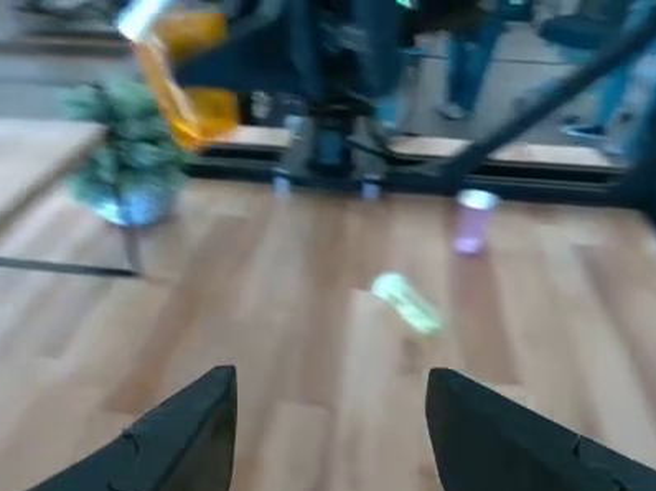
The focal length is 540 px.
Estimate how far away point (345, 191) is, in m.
0.645
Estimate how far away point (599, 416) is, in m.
0.373
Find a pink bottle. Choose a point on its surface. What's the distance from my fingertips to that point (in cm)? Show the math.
Where the fingertips would meet: pixel (343, 394), depth ≈ 11.0 cm
Pink bottle: pixel (478, 203), depth ≈ 50.5 cm
Forward = object depth − fingertip depth = 50.5 − 11.0 = 39.5 cm
Right of the fingertips ≈ 16.5 cm
Down from the fingertips ≈ -11.2 cm
Distance = √(forward² + right² + down²) = √(39.5² + 16.5² + (-11.2)²) = 44.2 cm
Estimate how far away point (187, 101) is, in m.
0.304
